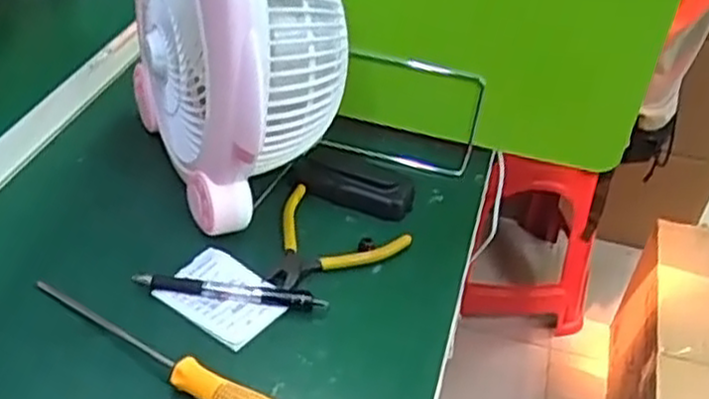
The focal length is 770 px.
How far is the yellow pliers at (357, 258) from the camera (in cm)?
62.9
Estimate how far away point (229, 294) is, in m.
0.57
